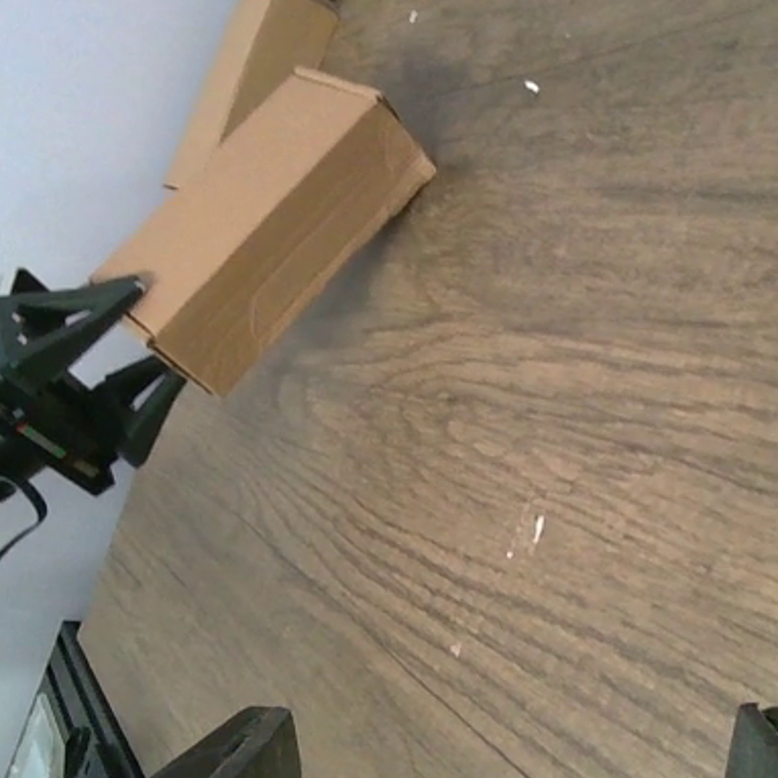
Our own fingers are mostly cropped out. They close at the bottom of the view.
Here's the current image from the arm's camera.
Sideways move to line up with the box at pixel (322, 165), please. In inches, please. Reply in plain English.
3.9 inches to the left, roughly.
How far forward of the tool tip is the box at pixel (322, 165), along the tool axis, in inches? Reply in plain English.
Around 14.5 inches to go.
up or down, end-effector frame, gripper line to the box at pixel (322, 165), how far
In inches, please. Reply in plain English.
It's 1.5 inches up.
